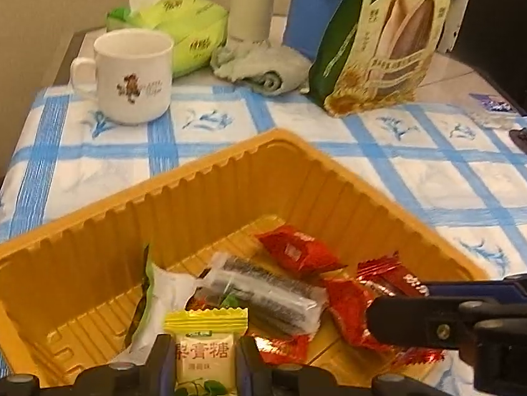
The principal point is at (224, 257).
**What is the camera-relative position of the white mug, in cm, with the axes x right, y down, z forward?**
[-7.4, -16.1, 42.9]

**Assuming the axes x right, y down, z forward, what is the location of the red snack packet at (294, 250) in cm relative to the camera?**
[6.4, 1.3, 33.7]

